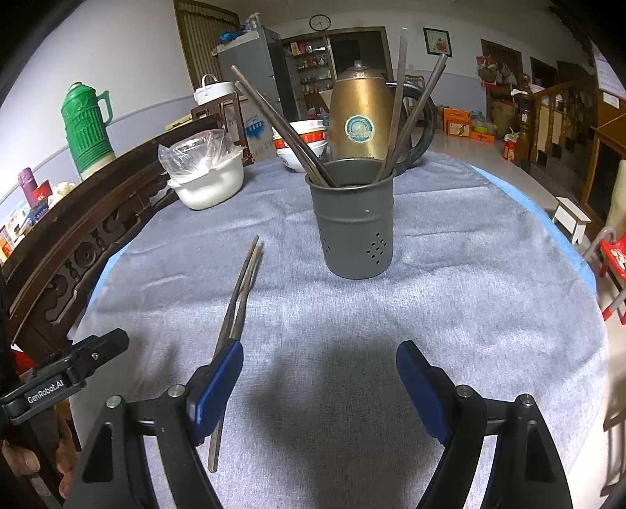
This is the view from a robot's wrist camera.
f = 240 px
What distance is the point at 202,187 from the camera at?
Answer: 40.9 centimeters
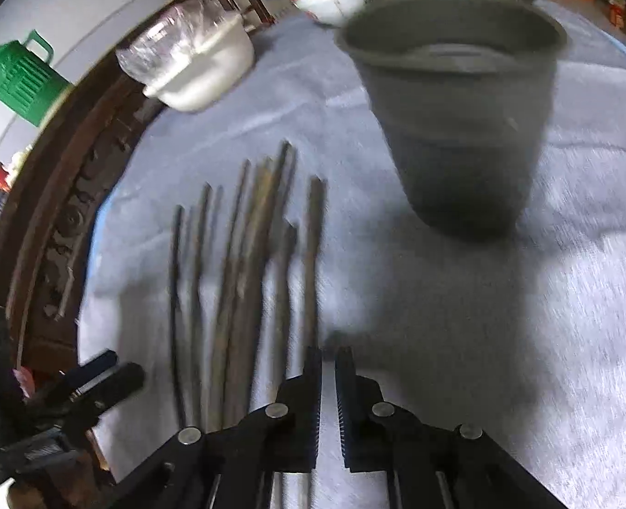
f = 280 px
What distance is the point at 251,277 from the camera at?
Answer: 17.0 centimeters
